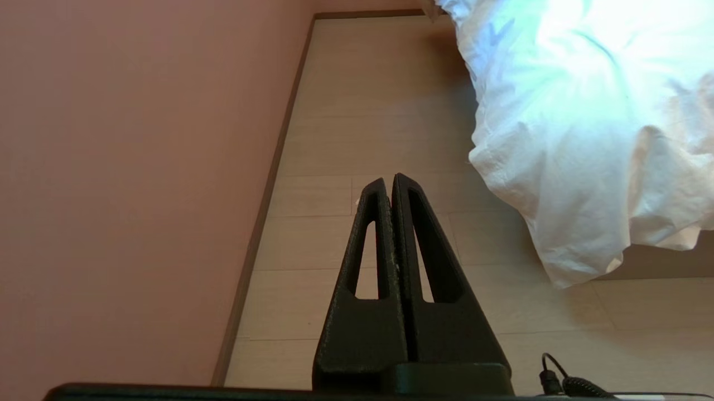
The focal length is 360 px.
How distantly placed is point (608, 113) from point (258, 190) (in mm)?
851

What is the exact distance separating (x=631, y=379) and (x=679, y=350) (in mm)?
146

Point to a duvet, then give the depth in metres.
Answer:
(585,128), 0.561 metres

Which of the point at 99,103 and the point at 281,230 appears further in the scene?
the point at 281,230

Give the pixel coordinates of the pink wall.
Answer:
(129,167)

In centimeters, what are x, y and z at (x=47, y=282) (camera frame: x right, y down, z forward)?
(-30.2, 7.5, 35.0)

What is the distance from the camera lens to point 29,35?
34.0 centimetres

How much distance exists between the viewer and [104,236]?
1.405 ft

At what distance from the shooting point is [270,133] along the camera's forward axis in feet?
3.953

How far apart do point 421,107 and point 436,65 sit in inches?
17.19

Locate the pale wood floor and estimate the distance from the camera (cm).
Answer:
[362,111], 153.7 cm

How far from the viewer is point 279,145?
51.63 inches

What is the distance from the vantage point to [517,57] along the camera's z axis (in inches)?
28.38

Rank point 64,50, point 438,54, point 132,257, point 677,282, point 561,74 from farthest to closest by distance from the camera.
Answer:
point 438,54 > point 677,282 > point 561,74 > point 132,257 > point 64,50

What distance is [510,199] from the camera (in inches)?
27.98

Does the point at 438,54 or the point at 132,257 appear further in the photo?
the point at 438,54

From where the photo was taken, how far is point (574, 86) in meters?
0.586

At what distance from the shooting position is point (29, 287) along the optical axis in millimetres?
332

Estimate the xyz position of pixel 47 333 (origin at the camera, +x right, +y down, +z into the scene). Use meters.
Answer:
(-0.301, 0.124, 0.350)

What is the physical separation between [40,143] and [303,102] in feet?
4.335
